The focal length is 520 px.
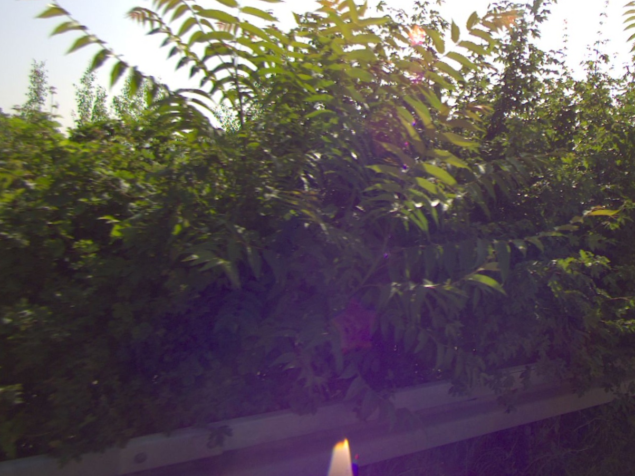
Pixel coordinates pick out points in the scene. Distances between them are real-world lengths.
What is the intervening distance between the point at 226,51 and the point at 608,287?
5.81 feet

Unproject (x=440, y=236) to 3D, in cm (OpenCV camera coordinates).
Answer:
(42, 0, 172)

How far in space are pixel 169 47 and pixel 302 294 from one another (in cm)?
105

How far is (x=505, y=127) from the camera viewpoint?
78.3 inches

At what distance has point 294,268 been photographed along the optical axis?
6.22ft

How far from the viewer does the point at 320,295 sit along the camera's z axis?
6.16ft

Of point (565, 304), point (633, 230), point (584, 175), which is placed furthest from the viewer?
point (584, 175)

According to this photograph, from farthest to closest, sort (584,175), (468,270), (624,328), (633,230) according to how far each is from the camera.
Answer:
(584,175) > (633,230) > (624,328) > (468,270)

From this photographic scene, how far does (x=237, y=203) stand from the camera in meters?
2.03

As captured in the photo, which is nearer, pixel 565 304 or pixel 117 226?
pixel 565 304

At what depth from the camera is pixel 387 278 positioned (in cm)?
211

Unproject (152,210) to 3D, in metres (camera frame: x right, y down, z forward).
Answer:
(-0.65, -0.11, 2.22)

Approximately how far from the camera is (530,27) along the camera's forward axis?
2.44 m

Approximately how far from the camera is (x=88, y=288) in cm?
191

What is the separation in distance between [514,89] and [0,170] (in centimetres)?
209

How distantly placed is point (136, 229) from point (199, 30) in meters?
0.75

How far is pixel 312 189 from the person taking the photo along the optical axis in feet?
6.54

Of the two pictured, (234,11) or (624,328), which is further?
(624,328)

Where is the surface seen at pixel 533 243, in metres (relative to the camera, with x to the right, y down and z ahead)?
(0.91, 0.03, 2.08)

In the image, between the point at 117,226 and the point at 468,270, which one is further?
the point at 117,226

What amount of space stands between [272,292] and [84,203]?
2.40ft

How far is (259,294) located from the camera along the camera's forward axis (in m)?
1.97

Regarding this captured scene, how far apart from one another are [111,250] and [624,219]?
2.40 metres
